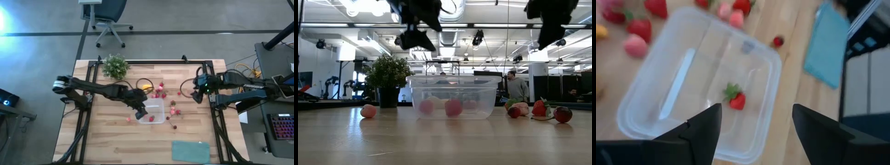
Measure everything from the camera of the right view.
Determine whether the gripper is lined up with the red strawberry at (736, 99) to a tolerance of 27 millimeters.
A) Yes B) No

B

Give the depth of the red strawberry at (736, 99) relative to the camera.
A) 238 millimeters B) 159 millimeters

A

